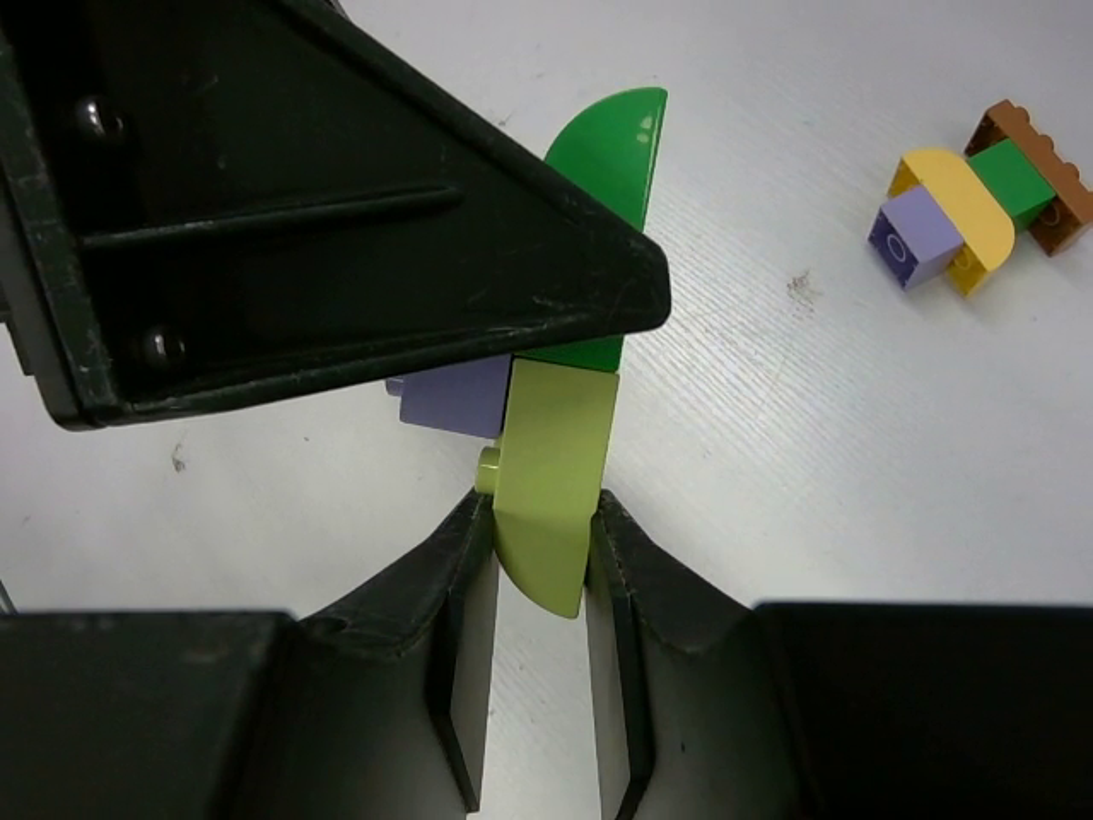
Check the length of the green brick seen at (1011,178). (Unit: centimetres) Estimated 3.4 centimetres.
